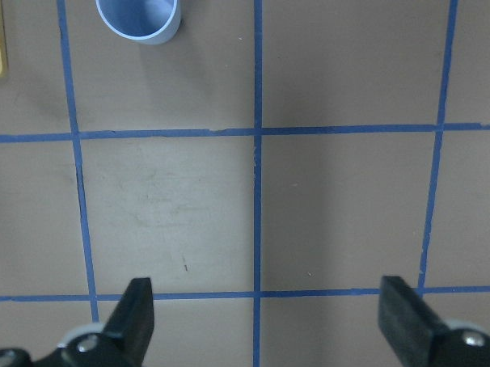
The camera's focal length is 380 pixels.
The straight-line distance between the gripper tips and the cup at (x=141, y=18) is 409 mm.
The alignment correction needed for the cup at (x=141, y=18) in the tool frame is 136 mm to the left and 184 mm up.
